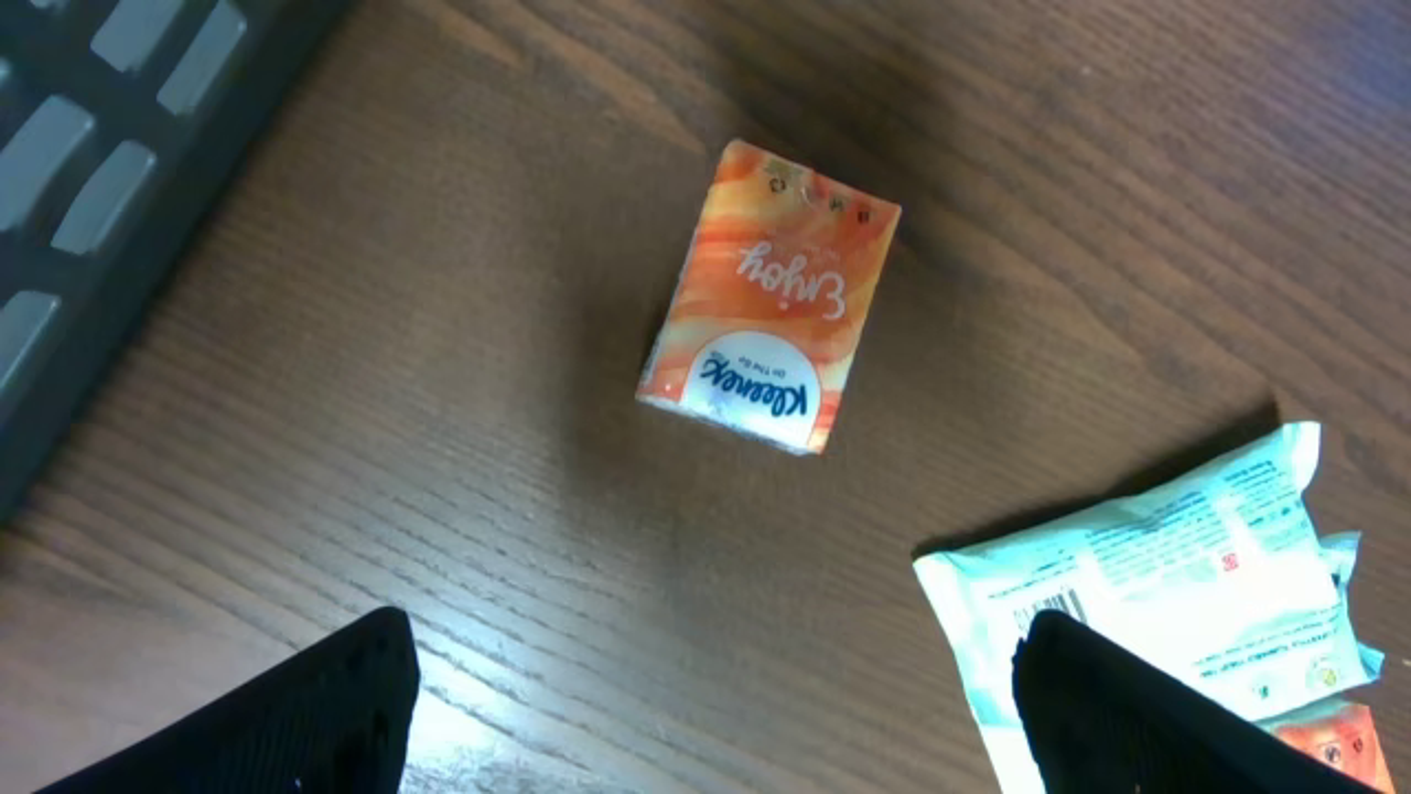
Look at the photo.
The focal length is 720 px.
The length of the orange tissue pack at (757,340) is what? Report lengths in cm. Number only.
7.4
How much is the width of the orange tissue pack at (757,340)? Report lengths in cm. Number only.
5.1
